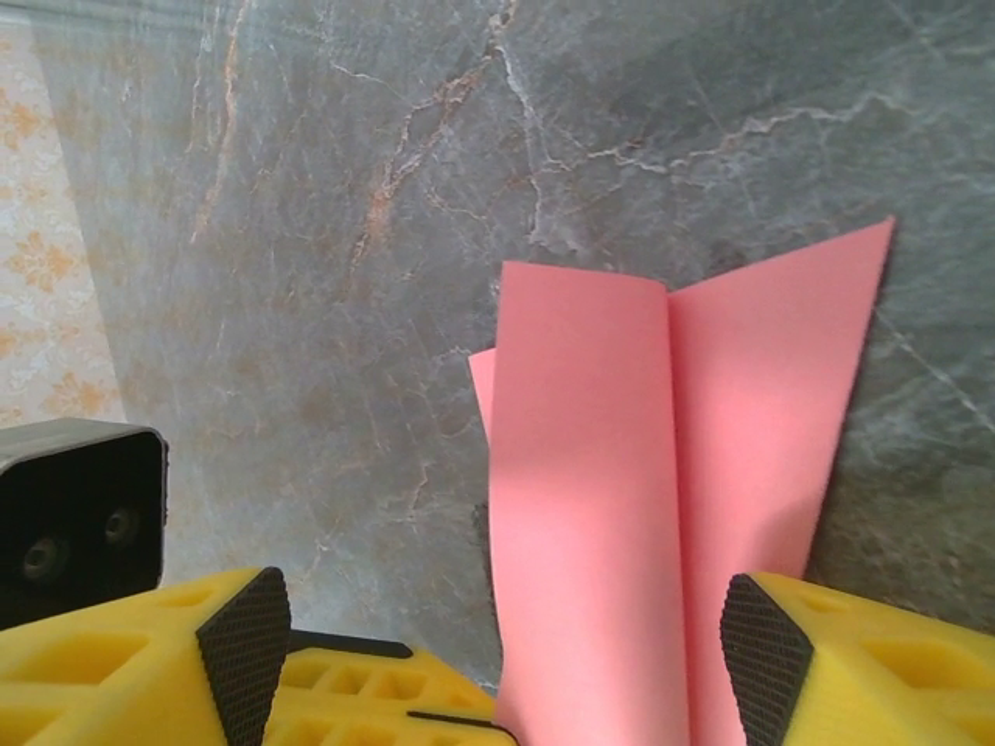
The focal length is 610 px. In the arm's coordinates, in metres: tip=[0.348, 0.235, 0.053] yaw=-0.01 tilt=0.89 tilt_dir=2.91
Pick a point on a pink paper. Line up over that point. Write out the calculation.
Pink paper: at (588, 403)
Spot straight below the gripper: (566, 564)
Error right in the image ≈ 0.003 m
Error up in the image ≈ 0.029 m
Image right, in the arm's axes = (cos(yaw), sin(yaw)) = (cos(-0.01), sin(-0.01)) = (1.000, -0.010)
Image up, in the arm's axes = (-sin(yaw), cos(yaw)) = (0.010, 1.000)
Move = error right × image right + error up × image up = 0.003 × (1.000, -0.010) + 0.029 × (0.010, 1.000) = (0.003, 0.029) m
Goal = tip + move = (0.348, 0.235) + (0.003, 0.029) = (0.351, 0.264) m
Distance to move = √(0.003² + 0.029²) = 0.029 m
Lined up to begin with (within 0.02 m)? 0.029 ≥ 0.02, so no
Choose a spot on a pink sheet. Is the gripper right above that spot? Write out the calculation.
Pink sheet: at (765, 334)
Spot straight below the gripper: (566, 564)
Error right in the image ≈ 0.018 m
Error up in the image ≈ 0.039 m
Image right, in the arm's axes = (cos(yaw), sin(yaw)) = (cos(-0.01), sin(-0.01)) = (1.000, -0.010)
Image up, in the arm's axes = (-sin(yaw), cos(yaw)) = (0.010, 1.000)
Move = error right × image right + error up × image up = 0.018 × (1.000, -0.010) + 0.039 × (0.010, 1.000) = (0.018, 0.039) m
Goal = tip + move = (0.348, 0.235) + (0.018, 0.039) = (0.366, 0.274) m
Distance to move = √(0.018² + 0.039²) = 0.043 m
Lined up (within 0.02 m)? 0.043 ≥ 0.02, so no
